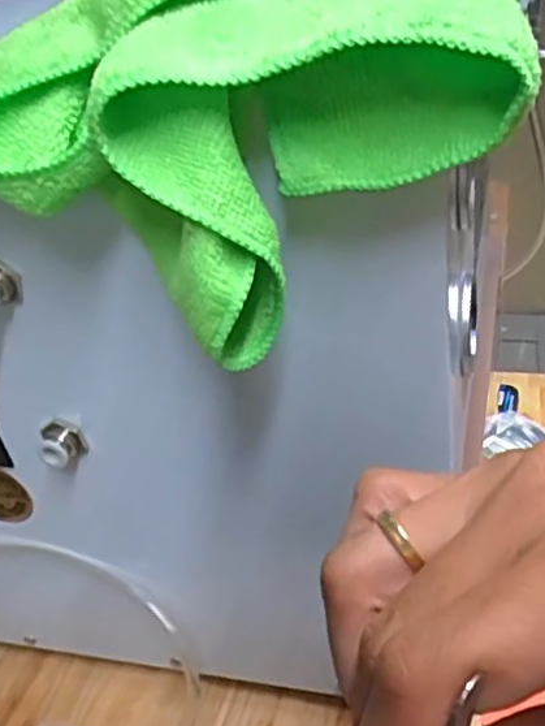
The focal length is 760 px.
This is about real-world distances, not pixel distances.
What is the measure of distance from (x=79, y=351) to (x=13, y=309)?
0.029 meters

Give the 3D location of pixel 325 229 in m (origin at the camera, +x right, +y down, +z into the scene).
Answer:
(0.016, -0.041, 0.230)

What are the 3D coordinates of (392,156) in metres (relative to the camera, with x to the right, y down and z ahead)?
(0.032, -0.055, 0.200)

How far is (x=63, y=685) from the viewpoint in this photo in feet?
1.444

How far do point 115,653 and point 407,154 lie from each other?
13.16 inches

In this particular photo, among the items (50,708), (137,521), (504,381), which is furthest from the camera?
(504,381)

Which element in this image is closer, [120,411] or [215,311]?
[215,311]

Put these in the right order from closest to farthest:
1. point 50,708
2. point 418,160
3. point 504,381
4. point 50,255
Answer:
point 418,160 < point 50,255 < point 50,708 < point 504,381

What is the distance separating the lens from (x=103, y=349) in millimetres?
291

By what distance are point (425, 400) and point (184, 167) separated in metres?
0.125

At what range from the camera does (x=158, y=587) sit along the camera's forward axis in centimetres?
37.4

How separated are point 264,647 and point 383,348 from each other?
19.9 centimetres

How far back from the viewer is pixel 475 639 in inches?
5.18

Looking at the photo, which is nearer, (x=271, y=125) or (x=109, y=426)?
(x=271, y=125)

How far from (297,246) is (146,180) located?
0.200ft

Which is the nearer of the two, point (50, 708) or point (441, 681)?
point (441, 681)

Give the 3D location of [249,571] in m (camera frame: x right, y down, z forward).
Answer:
(-0.011, 0.096, 0.349)

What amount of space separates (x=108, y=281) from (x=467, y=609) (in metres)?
0.179

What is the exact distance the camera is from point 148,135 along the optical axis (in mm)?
195

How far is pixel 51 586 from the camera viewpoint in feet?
1.300

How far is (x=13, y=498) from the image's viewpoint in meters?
0.361

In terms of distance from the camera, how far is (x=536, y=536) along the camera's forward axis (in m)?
0.144

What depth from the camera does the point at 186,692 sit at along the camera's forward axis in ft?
1.387
